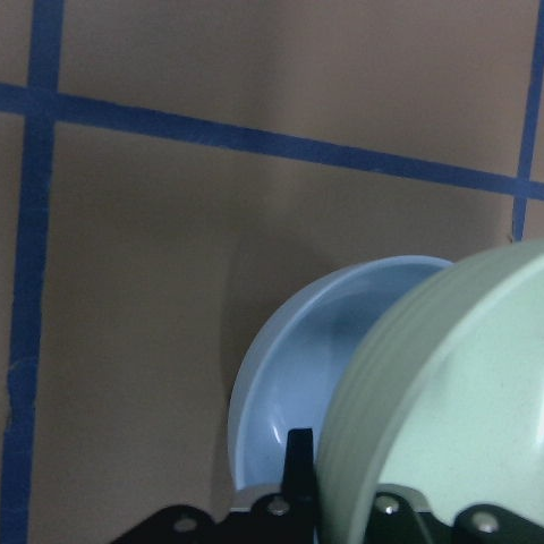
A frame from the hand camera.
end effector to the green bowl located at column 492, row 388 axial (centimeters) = 2
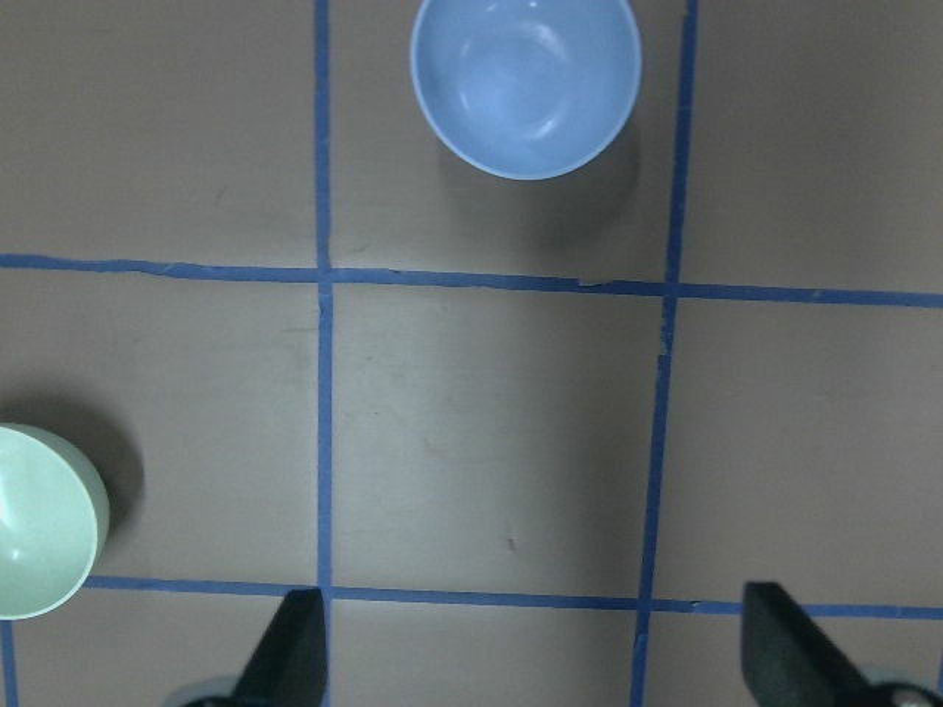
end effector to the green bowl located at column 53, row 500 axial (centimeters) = 31
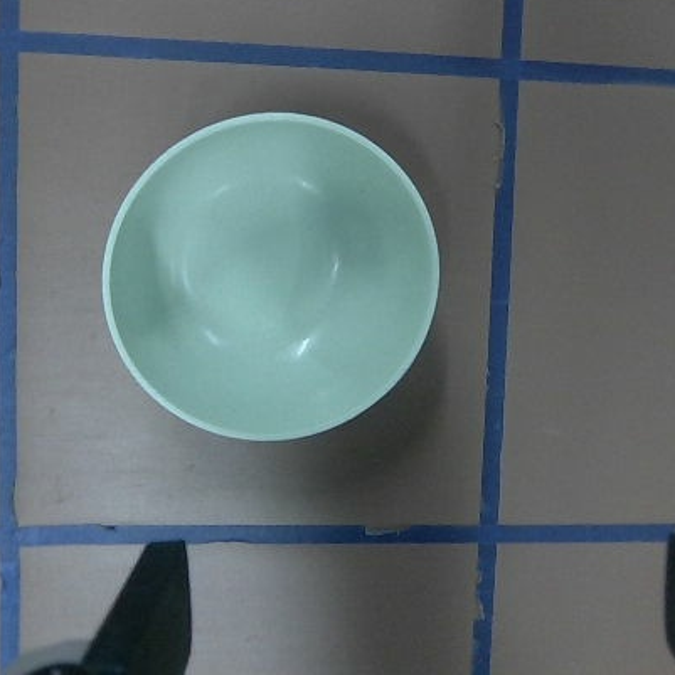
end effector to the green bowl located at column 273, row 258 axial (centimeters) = 24
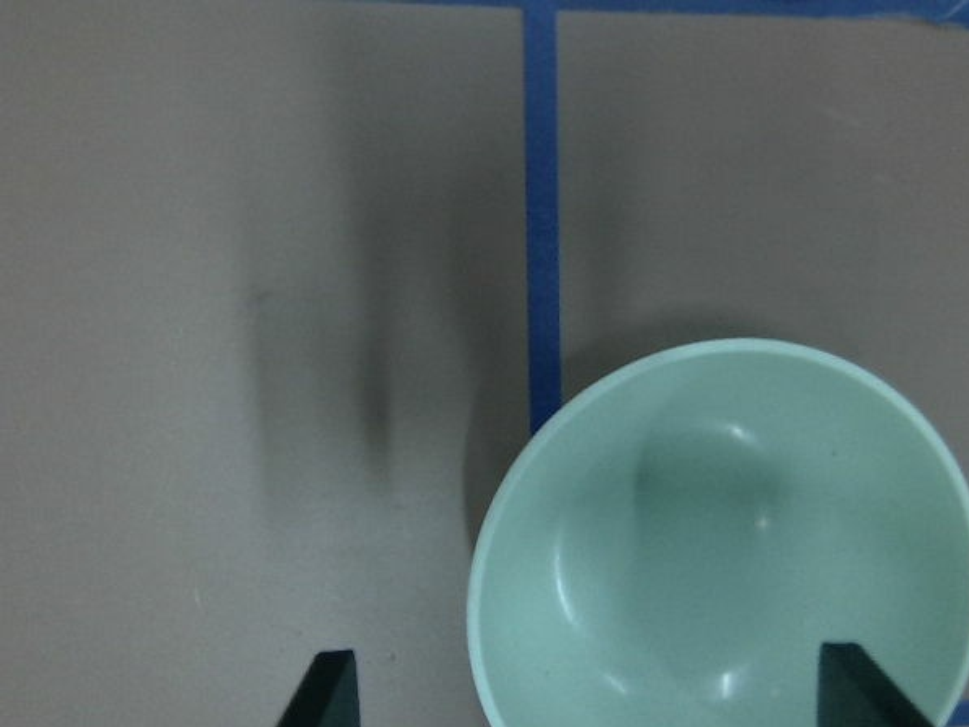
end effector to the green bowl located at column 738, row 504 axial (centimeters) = 7
